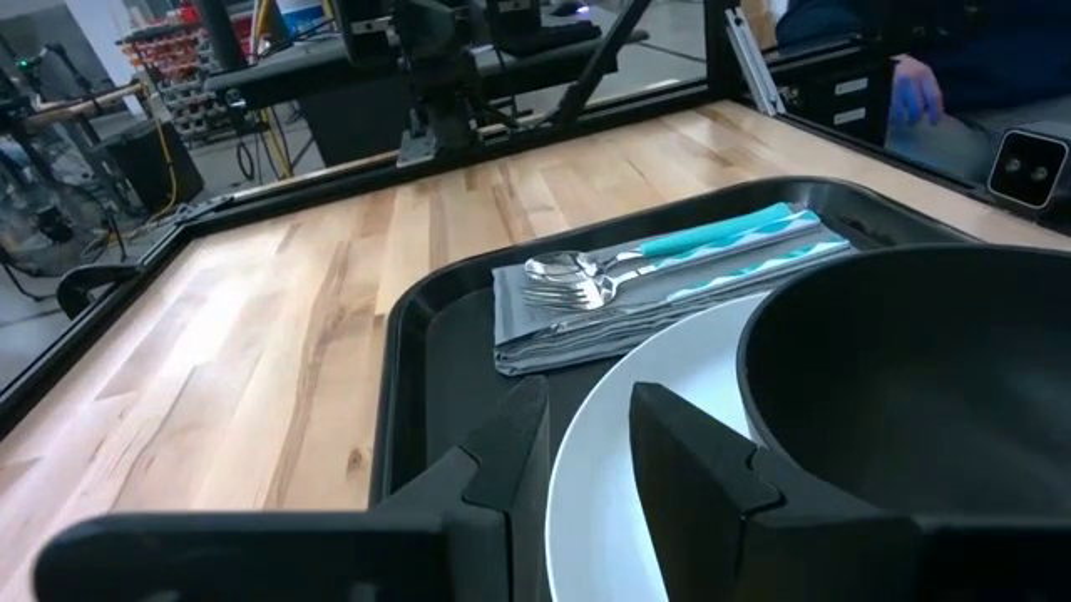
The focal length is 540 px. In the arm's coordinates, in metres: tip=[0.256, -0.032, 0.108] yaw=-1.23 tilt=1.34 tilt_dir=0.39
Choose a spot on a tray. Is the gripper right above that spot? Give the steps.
Tray: pixel (444, 387)
Where the gripper would land: below the image
Offset right in the image ≈ -0.097 m
Offset up in the image ≈ 0.166 m
Image right, in the arm's axes = (cos(yaw), sin(yaw)) = (cos(-1.23), sin(-1.23)) = (0.334, -0.942)
Image up, in the arm's axes = (-sin(yaw), cos(yaw)) = (0.942, 0.334)
Move = offset right · image right + offset up · image up = -0.097 · (0.334, -0.942) + 0.166 · (0.942, 0.334) = (0.124, 0.147) m
Target = tip + move = (0.256, -0.032) + (0.124, 0.147) = (0.380, 0.115) m
Distance to move = √(0.124² + 0.147²) = 0.192 m
Lined up (within 0.02 m)? 0.192 ≥ 0.02, so no
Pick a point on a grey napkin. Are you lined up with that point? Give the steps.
Grey napkin: pixel (608, 331)
Where the gripper would land: below the image
Offset right in the image ≈ 0.005 m
Offset up in the image ≈ 0.186 m
Image right, in the arm's axes = (cos(yaw), sin(yaw)) = (cos(-1.23), sin(-1.23)) = (0.334, -0.942)
Image up, in the arm's axes = (-sin(yaw), cos(yaw)) = (0.942, 0.334)
Move = offset right · image right + offset up · image up = 0.005 · (0.334, -0.942) + 0.186 · (0.942, 0.334) = (0.177, 0.057) m
Target = tip + move = (0.256, -0.032) + (0.177, 0.057) = (0.433, 0.025) m
Distance to move = √(0.177² + 0.057²) = 0.186 m
Lined up (within 0.02 m)? 0.186 ≥ 0.02, so no
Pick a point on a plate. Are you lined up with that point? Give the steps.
Plate: pixel (599, 550)
Where the gripper would land: below the image
Offset right in the image ≈ -0.012 m
Offset up in the image ≈ 0.038 m
Image right, in the arm's axes = (cos(yaw), sin(yaw)) = (cos(-1.23), sin(-1.23)) = (0.334, -0.942)
Image up, in the arm's axes = (-sin(yaw), cos(yaw)) = (0.942, 0.334)
Move = offset right · image right + offset up · image up = -0.012 · (0.334, -0.942) + 0.038 · (0.942, 0.334) = (0.032, 0.024) m
Target = tip + move = (0.256, -0.032) + (0.032, 0.024) = (0.288, -0.008) m
Distance to move = √(0.032² + 0.024²) = 0.040 m
Lined up (within 0.02 m)? 0.040 ≥ 0.02, so no
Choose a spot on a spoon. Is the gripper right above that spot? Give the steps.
Spoon: pixel (559, 266)
Where the gripper would land: below the image
Offset right in the image ≈ -0.021 m
Offset up in the image ≈ 0.266 m
Image right, in the arm's axes = (cos(yaw), sin(yaw)) = (cos(-1.23), sin(-1.23)) = (0.334, -0.942)
Image up, in the arm's axes = (-sin(yaw), cos(yaw)) = (0.942, 0.334)
Move = offset right · image right + offset up · image up = -0.021 · (0.334, -0.942) + 0.266 · (0.942, 0.334) = (0.244, 0.109) m
Target = tip + move = (0.256, -0.032) + (0.244, 0.109) = (0.500, 0.077) m
Distance to move = √(0.244² + 0.109²) = 0.267 m
Lined up (within 0.02 m)? 0.267 ≥ 0.02, so no
